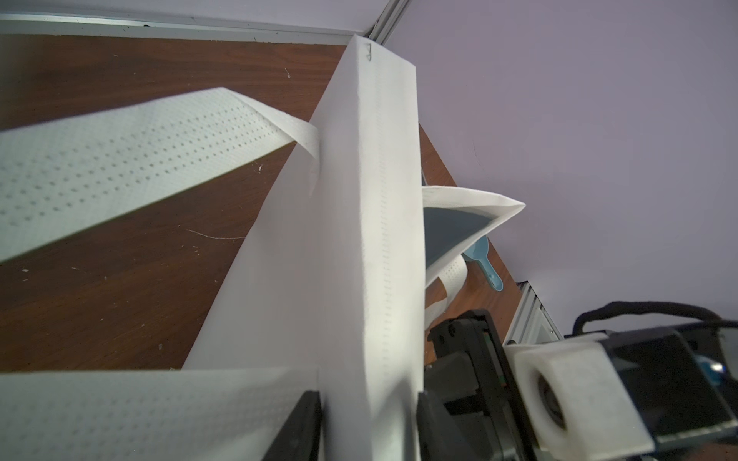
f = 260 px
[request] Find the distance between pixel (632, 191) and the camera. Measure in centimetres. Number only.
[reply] 48.3
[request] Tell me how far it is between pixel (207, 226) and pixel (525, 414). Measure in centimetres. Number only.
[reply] 34.3
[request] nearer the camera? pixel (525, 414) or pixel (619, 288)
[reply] pixel (525, 414)
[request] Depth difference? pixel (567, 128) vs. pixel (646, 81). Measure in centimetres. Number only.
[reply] 9.3
